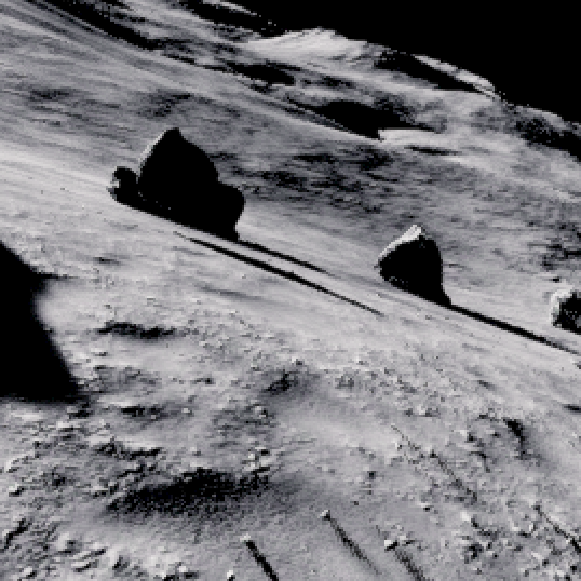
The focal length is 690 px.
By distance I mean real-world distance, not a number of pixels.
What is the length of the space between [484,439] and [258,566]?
2922mm

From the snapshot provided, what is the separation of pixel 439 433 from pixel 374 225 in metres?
36.8

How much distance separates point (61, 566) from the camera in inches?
109

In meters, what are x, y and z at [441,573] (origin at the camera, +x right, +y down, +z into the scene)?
(0.74, 1.32, 3.64)

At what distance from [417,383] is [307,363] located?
1.20m

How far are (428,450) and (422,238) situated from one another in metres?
17.5

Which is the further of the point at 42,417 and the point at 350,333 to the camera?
the point at 350,333

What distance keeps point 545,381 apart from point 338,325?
321 centimetres

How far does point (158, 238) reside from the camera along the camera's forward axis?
945 centimetres

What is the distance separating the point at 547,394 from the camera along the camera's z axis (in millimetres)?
8348

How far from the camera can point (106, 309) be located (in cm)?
544

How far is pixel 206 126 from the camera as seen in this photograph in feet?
167

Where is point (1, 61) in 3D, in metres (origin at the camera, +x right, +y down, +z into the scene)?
(-20.74, -16.58, 48.33)

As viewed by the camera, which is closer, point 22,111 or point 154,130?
point 22,111

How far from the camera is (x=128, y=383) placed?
438 cm

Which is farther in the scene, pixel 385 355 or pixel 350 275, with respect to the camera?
pixel 350 275

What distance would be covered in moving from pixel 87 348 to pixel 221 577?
6.81 ft

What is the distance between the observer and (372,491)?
4.14 m

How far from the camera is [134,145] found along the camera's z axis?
38.7 m

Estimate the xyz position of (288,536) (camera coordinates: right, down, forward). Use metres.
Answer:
(0.00, 1.08, 3.44)

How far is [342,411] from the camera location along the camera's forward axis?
16.7ft

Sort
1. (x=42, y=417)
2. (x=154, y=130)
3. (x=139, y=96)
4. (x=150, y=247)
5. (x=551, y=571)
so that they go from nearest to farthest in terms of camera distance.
(x=42, y=417), (x=551, y=571), (x=150, y=247), (x=154, y=130), (x=139, y=96)

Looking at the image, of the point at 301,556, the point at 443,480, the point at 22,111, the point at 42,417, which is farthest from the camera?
the point at 22,111
